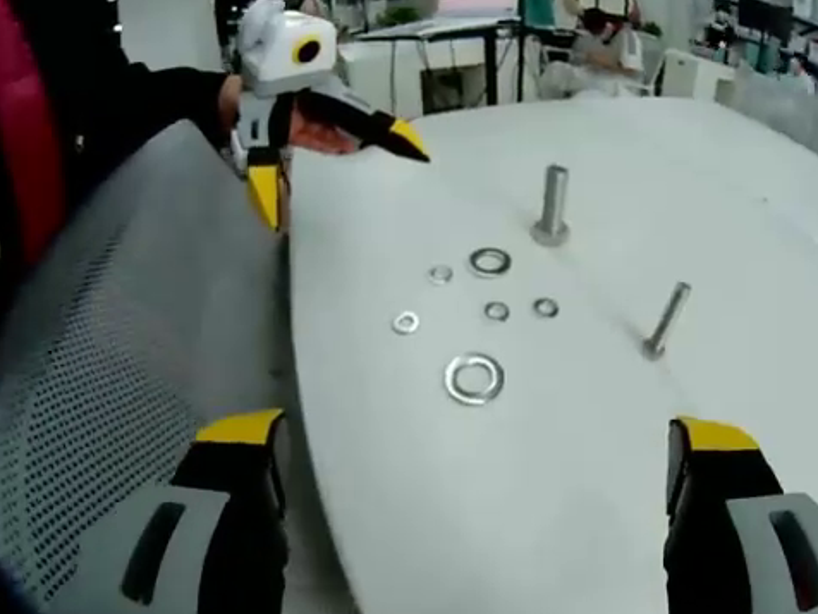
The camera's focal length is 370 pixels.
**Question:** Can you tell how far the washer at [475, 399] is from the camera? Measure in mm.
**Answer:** roughly 206 mm

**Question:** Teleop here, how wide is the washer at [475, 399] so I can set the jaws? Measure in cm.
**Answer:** roughly 3.7 cm

